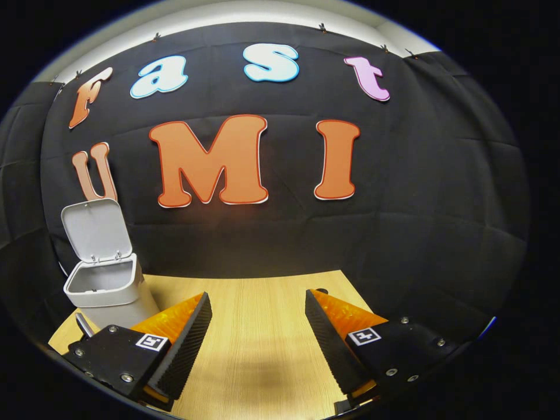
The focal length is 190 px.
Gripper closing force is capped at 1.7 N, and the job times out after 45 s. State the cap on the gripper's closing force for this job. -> 1.7 N
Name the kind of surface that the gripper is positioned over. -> A light wooden tabletop
Which would the camera see as farther away: pixel <324, 88> or pixel <281, 258>? -> Pixel <281, 258>.
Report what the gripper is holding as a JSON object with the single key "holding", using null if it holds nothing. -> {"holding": null}
I want to know how far pixel <225, 83> is from the camera. Use inches. A rough figure will do. -> 16 inches.
What distance is the small white desktop garbage bin seen at <107, 280> from the camera at (inches)? A rough figure will do. -> 13 inches.
Now find how far the small white desktop garbage bin seen at <107, 280> is from pixel <87, 227>. Use inches. A rough figure will do. -> 8 inches.
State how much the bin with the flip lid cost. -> Can't tell from the photo
